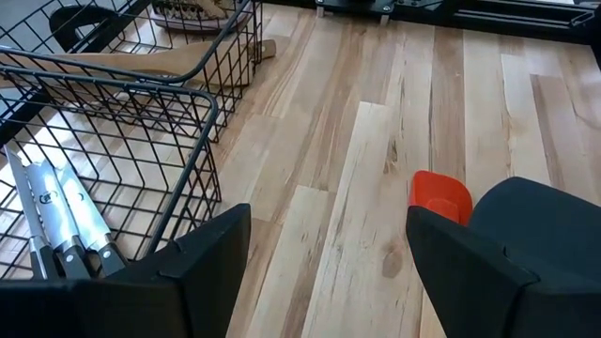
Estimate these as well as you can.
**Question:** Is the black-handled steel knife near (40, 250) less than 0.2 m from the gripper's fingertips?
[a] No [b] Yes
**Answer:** [a]

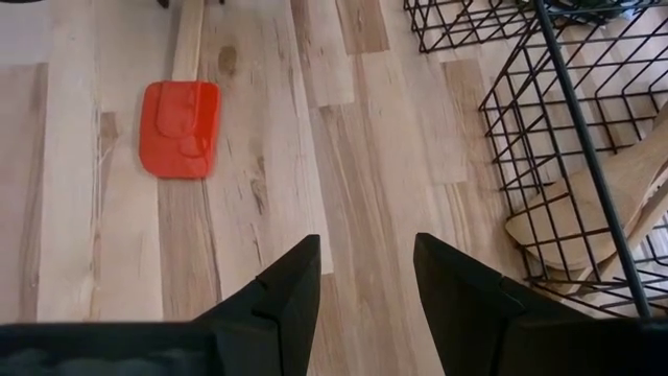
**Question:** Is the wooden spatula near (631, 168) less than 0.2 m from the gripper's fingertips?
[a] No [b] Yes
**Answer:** [a]

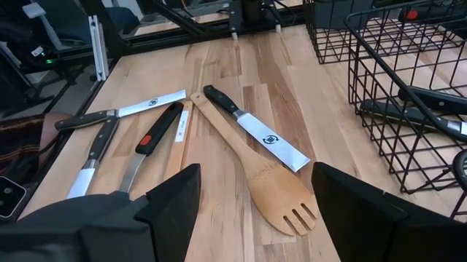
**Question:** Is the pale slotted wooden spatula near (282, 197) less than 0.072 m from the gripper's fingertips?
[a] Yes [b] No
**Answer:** [b]

